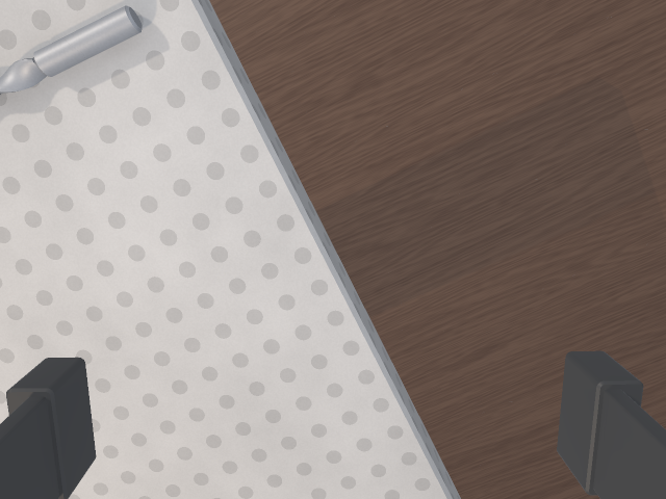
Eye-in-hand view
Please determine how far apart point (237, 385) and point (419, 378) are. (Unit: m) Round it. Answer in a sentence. Taking depth into account, point (237, 385) and point (419, 378) are 0.83 metres apart.
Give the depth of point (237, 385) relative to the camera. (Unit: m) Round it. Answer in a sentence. Seen from the camera, point (237, 385) lies at a depth of 0.25 metres.
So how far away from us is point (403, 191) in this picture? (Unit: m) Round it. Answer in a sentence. The camera's distance to point (403, 191) comes out to 0.93 metres.
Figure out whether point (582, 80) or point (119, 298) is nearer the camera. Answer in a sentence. Comparing how far point (119, 298) and point (582, 80) are from the camera, the nearer is point (119, 298).
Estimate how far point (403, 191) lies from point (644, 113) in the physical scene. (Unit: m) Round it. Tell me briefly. Straight-line distance, point (644, 113) to point (403, 191): 0.40 metres.
